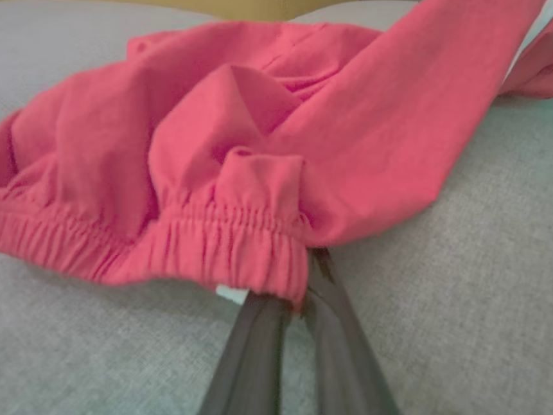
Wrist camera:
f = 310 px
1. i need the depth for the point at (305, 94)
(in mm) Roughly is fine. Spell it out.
One hundred forty-two millimetres
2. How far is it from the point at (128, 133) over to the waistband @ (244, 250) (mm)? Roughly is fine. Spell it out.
Sixty-eight millimetres
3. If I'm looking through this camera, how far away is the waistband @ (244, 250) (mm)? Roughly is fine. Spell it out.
Eighty-four millimetres
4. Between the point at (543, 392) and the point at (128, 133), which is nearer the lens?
The point at (543, 392)
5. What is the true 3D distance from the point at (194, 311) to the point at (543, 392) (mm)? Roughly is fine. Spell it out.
One hundred twelve millimetres
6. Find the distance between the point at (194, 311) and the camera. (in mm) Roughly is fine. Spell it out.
One hundred eleven millimetres
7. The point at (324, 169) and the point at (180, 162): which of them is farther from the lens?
The point at (324, 169)
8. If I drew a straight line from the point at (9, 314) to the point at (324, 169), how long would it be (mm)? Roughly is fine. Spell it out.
One hundred thirty-three millimetres
